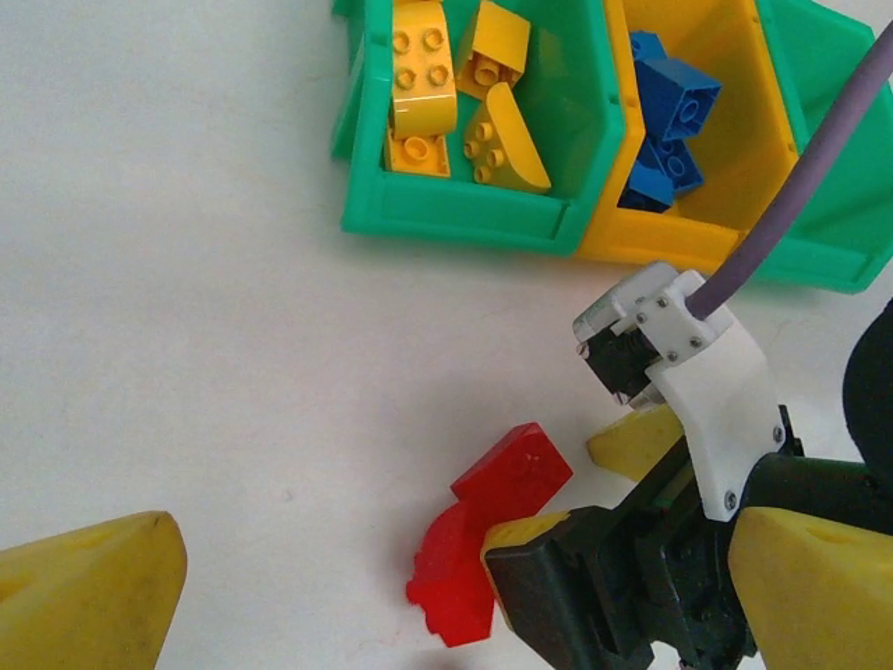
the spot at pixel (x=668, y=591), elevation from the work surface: 107 mm.
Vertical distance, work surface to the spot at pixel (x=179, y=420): 0 mm.
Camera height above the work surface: 242 mm.
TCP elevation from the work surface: 151 mm.
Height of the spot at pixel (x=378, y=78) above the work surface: 77 mm.
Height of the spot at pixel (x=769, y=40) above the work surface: 80 mm.
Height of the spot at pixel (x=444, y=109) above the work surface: 34 mm.
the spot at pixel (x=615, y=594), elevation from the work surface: 93 mm.
